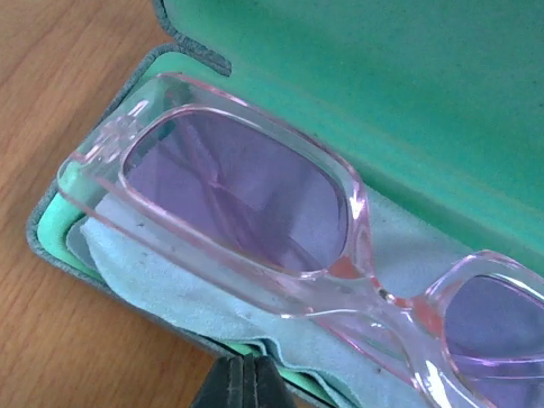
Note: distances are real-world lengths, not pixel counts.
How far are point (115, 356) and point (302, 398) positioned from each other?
0.155ft

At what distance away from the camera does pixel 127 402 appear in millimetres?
102

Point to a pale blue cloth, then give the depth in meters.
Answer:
[162, 280], 0.094 meters

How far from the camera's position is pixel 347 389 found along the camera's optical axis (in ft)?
0.318

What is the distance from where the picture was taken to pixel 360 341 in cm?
9.8

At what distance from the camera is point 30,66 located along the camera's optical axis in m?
0.126

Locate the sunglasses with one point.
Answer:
(374,297)

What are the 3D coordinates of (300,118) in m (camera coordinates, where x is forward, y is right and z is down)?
(0.111, 0.007, -0.021)

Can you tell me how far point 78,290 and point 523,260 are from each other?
11.3 cm

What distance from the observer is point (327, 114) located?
0.110 meters

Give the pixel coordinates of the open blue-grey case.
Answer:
[386,66]

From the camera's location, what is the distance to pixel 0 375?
0.099m

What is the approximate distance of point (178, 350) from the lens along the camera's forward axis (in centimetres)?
10.8

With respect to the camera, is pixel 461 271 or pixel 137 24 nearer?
pixel 461 271

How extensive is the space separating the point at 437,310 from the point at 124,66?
0.361 feet

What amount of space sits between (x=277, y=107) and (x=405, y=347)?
65mm

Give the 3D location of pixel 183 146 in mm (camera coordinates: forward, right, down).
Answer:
(105, -21, -14)

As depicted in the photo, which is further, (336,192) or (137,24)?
(137,24)

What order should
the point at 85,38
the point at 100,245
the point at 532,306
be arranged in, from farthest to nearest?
the point at 85,38 → the point at 532,306 → the point at 100,245

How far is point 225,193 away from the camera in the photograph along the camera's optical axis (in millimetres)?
106
